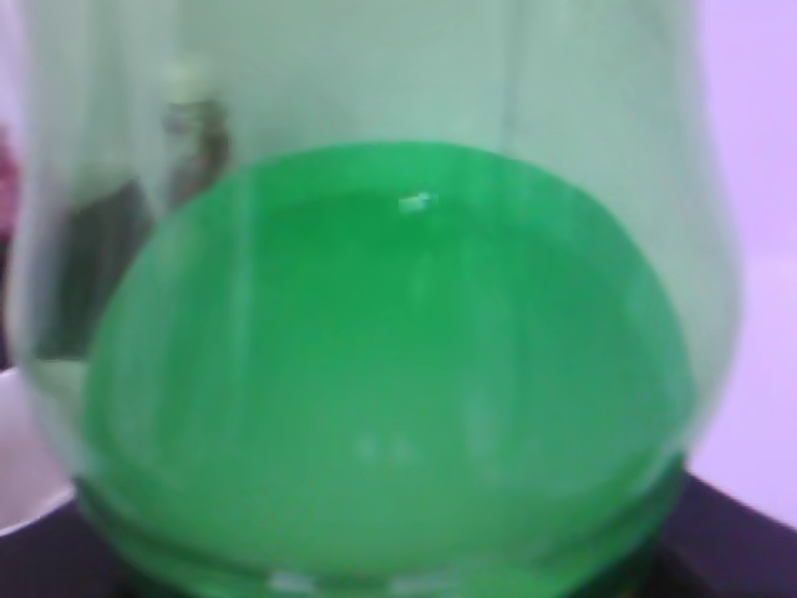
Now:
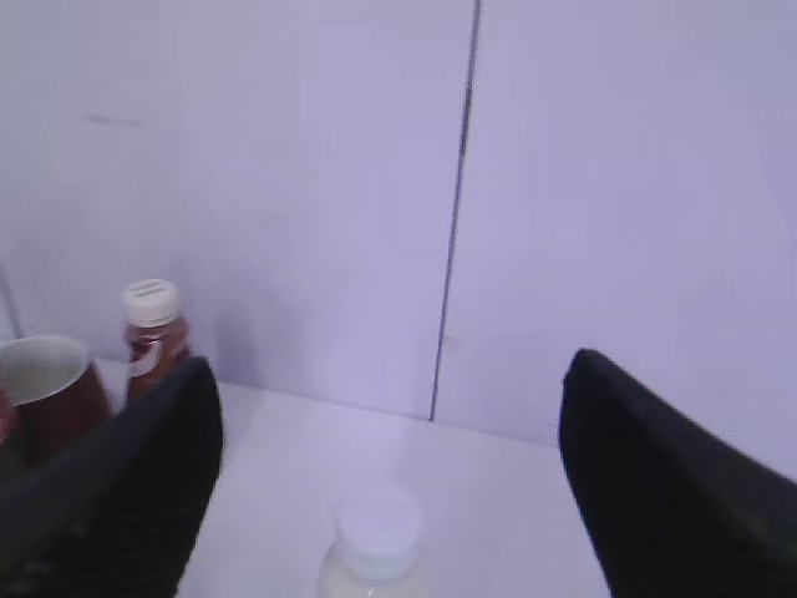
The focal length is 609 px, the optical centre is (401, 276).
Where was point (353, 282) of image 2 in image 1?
[362, 67]
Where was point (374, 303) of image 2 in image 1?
[390, 91]
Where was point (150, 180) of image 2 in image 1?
out of view
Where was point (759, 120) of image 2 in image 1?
out of view
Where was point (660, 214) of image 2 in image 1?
out of view
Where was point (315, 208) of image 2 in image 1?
out of view
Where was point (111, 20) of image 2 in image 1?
out of view
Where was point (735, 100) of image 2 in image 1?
out of view
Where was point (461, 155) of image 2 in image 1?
out of view
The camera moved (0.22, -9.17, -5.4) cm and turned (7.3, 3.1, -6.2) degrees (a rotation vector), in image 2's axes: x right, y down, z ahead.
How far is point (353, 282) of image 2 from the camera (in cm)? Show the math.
Match in image 1: (362, 67)
Lens distortion: small
With the camera's turn undone = (362, 67) rotated by (-7.3, -3.1, 6.2) degrees = (349, 145)
Disparity in y = 145 − 282 = -137 px
Pixels from centre = 145 − 276 = -131 px
Depth = (focal length × move down − pixels from centre × move ahead) / disparity = (609 × (-9.17) − (-131) × (-5.4)) / (-137) = (-5584.53 − 707.4) / (-137) = -6291.93 / (-137) = 45.9 cm
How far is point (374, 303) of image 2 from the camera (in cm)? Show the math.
Match in image 1: (390, 91)
Lens distortion: small
With the camera's turn undone = (390, 91) rotated by (-7.3, -3.1, 6.2) degrees = (373, 171)
Disparity in y = 171 − 303 = -132 px
Pixels from centre = 171 − 276 = -105 px
Depth = (focal length × move down − pixels from centre × move ahead) / disparity = (609 × (-9.17) − (-105) × (-5.4)) / (-132) = (-5584.53 − 567) / (-132) = -6151.53 / (-132) = 46.6 cm
